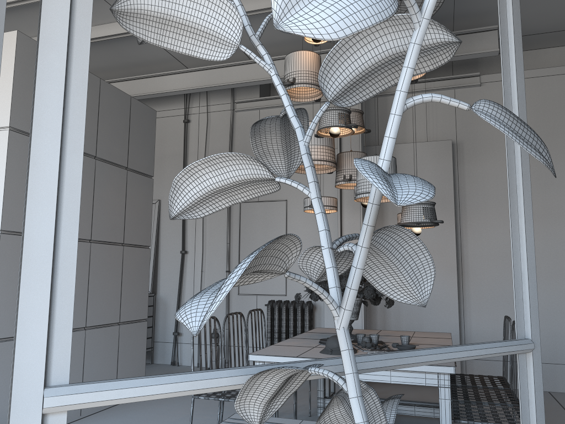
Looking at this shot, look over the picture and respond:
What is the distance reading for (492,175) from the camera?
240 inches

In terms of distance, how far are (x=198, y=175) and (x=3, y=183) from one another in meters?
3.92

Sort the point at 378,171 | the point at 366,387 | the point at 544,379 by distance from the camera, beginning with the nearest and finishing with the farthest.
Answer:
the point at 378,171 < the point at 366,387 < the point at 544,379

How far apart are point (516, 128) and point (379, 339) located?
3.75m

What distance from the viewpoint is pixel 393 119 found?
13.9 inches

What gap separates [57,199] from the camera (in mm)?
487

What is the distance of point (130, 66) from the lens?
7.18 meters

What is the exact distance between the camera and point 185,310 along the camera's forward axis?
0.26 m

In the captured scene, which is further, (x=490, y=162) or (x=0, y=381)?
(x=490, y=162)

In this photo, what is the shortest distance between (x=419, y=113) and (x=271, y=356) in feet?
14.7

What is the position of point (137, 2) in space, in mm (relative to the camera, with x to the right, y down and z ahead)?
(-149, -215, 503)

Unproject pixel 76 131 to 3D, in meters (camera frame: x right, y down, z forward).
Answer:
(-0.21, -0.08, 0.50)

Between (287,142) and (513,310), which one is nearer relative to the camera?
(287,142)

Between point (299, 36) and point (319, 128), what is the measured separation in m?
2.91

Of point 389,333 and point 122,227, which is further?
point 122,227

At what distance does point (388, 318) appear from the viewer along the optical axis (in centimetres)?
610

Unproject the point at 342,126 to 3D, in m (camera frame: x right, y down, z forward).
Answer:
(0.46, -0.65, 3.74)

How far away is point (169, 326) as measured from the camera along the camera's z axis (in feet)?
23.7

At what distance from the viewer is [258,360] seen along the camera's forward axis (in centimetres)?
307

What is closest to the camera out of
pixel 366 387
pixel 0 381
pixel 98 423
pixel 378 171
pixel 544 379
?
pixel 378 171

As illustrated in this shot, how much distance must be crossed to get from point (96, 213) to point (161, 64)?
3169mm

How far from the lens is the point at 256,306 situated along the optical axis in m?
6.84

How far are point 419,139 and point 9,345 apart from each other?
5.12 m
